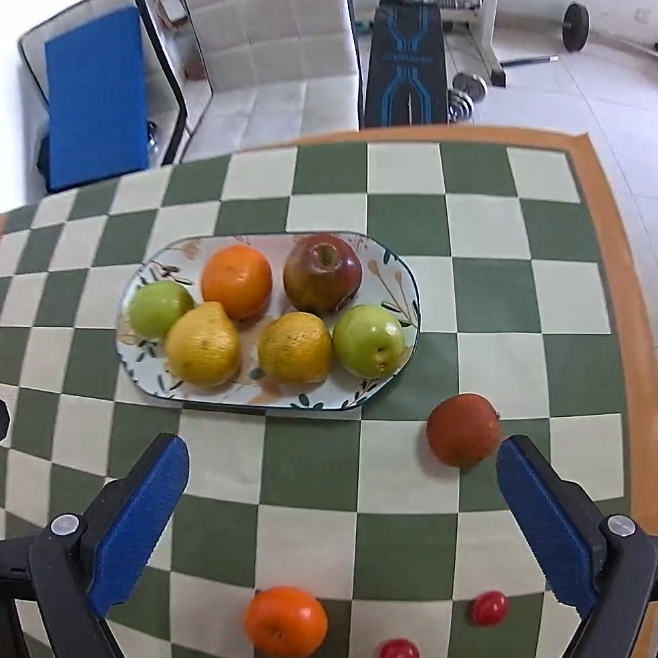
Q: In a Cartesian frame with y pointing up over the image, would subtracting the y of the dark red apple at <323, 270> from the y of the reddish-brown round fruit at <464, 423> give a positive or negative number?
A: negative
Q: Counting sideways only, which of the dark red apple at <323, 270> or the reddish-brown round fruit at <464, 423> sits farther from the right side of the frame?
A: the dark red apple
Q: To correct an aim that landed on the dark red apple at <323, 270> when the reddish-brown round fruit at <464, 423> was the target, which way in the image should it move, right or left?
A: right
